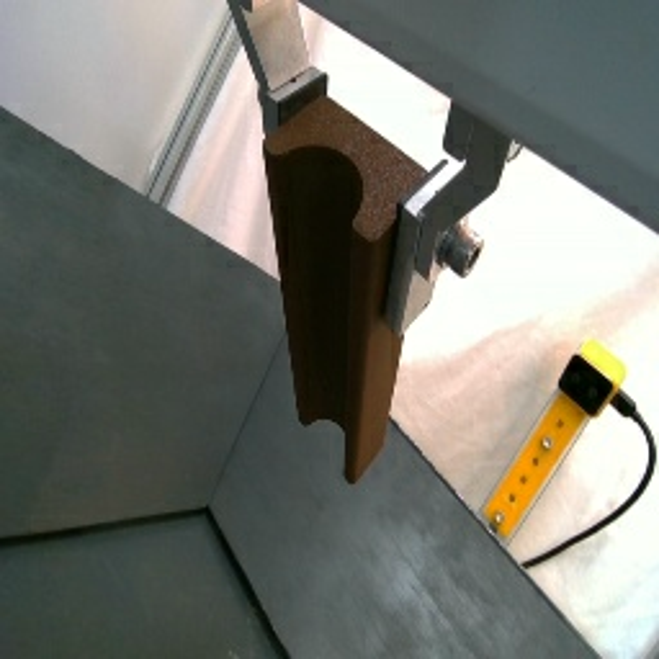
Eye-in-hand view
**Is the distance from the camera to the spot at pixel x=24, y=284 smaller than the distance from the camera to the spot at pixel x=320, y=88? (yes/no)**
no

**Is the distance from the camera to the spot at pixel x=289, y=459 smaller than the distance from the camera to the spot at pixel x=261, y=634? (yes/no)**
no

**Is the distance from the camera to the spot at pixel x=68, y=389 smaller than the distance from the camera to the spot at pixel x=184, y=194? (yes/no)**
yes

